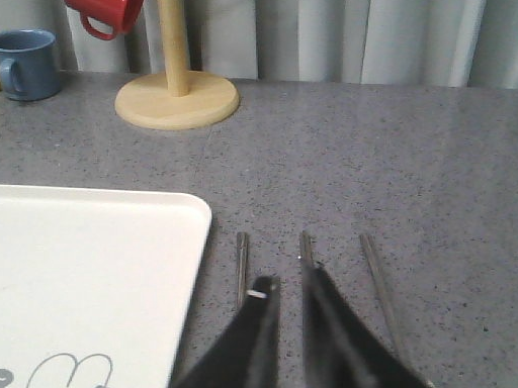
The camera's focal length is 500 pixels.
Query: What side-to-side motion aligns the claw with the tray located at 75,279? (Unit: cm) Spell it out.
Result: Sixteen centimetres left.
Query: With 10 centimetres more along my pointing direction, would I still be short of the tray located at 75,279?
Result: Yep.
